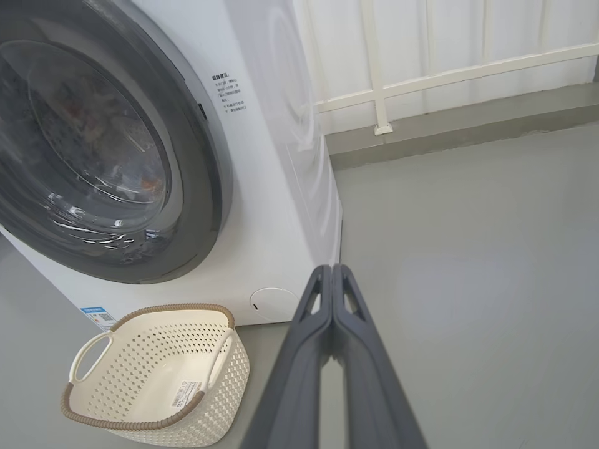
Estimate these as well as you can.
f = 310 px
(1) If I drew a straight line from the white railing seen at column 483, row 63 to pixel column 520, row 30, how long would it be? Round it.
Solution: 5 inches
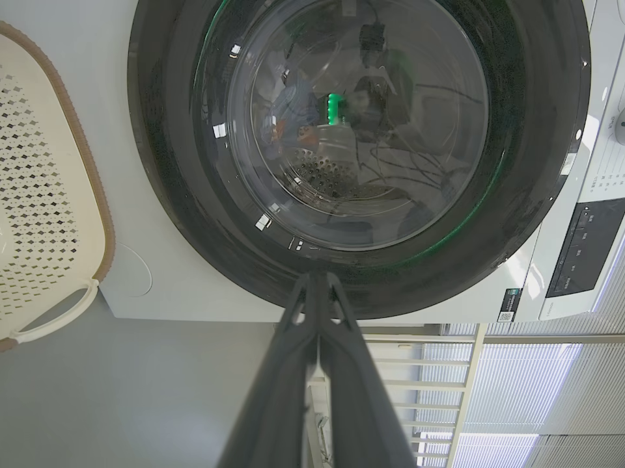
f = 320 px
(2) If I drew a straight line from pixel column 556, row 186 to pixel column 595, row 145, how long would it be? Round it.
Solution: 3 inches
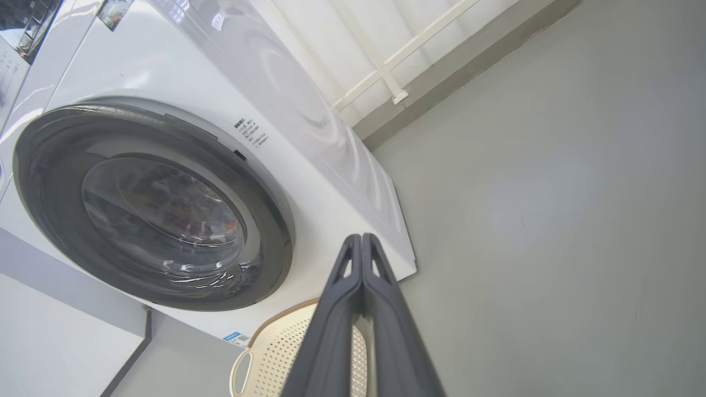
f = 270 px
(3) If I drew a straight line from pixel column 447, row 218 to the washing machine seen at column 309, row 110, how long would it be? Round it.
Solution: 16 inches
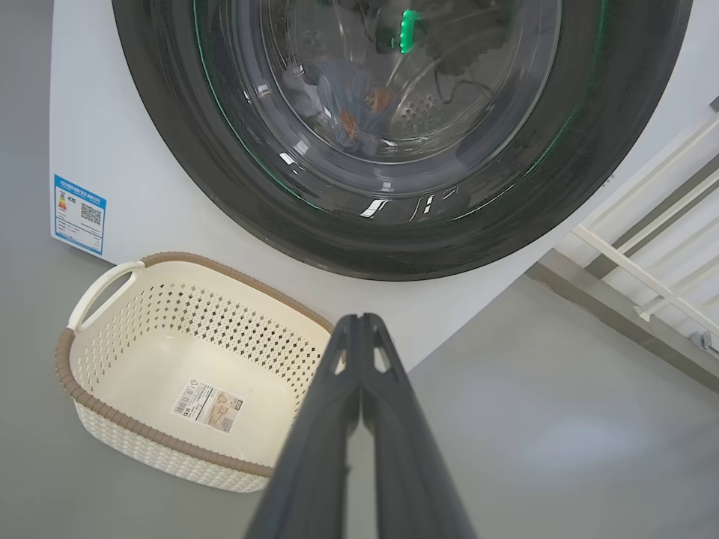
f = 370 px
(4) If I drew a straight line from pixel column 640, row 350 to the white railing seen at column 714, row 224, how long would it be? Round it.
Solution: 21 inches
